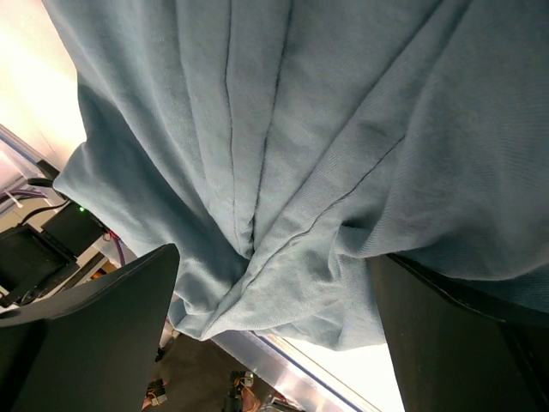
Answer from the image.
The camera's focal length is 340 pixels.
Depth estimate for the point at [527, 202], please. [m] 0.093 m or so.
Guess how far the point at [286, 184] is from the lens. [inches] The point at [286, 184] sits about 6.3 in away.
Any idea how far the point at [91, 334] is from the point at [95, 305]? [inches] I'd say 0.3 in.
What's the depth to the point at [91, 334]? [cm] The point at [91, 334] sits about 8.1 cm away.
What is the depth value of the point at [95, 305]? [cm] That's 8.3 cm.
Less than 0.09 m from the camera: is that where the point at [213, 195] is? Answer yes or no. No
